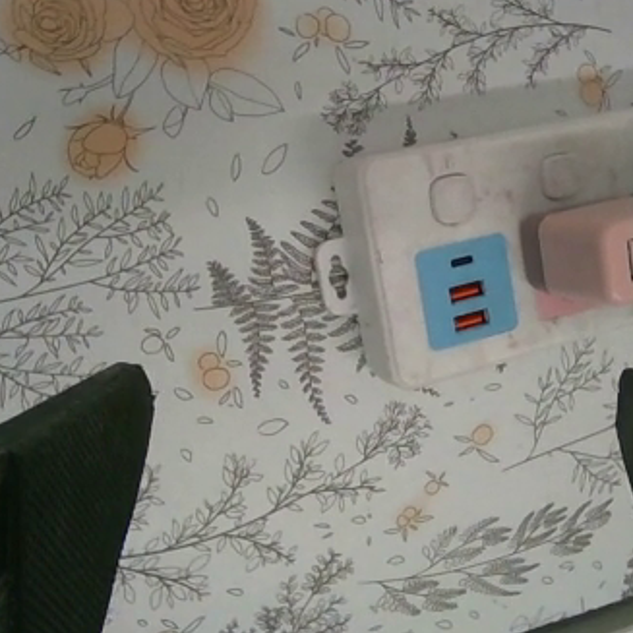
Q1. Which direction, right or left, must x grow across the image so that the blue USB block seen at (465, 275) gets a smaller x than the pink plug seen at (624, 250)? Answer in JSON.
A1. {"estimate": "right"}

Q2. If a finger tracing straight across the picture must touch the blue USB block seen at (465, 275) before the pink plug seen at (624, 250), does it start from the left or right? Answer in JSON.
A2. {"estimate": "left"}

